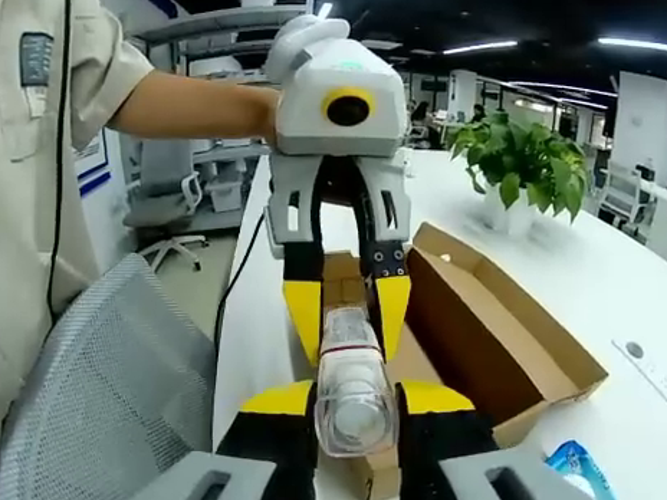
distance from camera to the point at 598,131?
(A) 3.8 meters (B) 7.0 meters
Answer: A
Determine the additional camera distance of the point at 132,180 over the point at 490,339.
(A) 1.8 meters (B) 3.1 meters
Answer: A
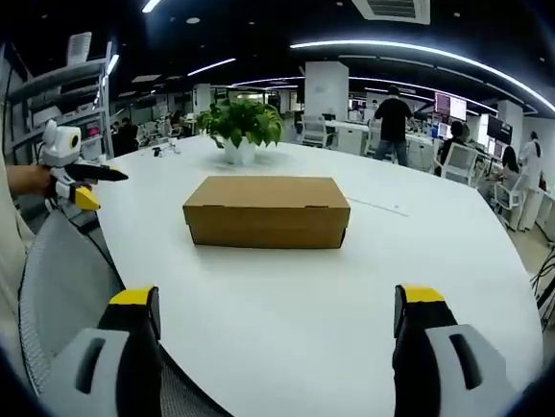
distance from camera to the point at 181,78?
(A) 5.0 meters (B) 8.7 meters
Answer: A
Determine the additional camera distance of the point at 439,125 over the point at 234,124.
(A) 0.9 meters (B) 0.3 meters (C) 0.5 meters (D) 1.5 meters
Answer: D
